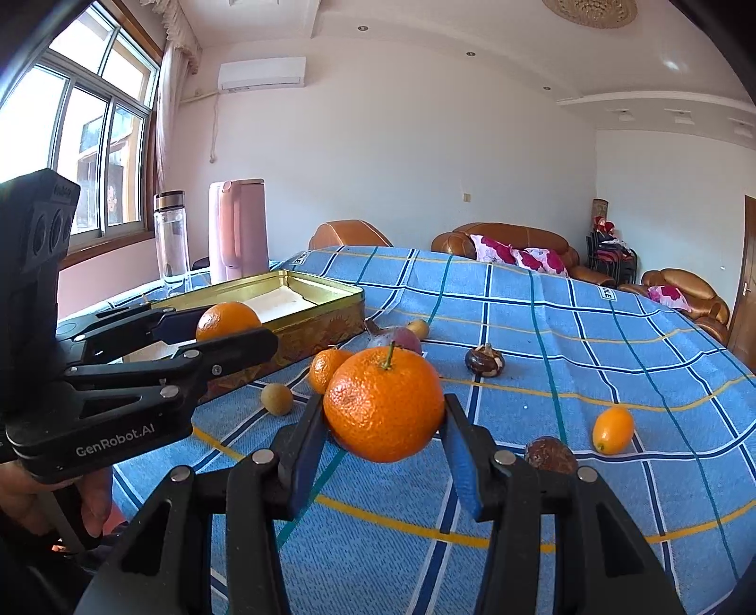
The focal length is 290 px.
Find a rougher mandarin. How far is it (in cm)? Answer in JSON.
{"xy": [382, 410], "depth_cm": 9.1}
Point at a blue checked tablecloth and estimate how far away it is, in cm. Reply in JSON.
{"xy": [590, 303], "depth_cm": 39.6}
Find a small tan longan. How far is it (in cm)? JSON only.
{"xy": [277, 398], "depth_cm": 20.4}
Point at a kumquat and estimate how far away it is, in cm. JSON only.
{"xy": [612, 430], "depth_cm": 15.1}
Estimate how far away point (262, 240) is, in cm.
55.8
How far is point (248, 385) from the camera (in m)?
0.24
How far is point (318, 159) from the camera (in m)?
2.25
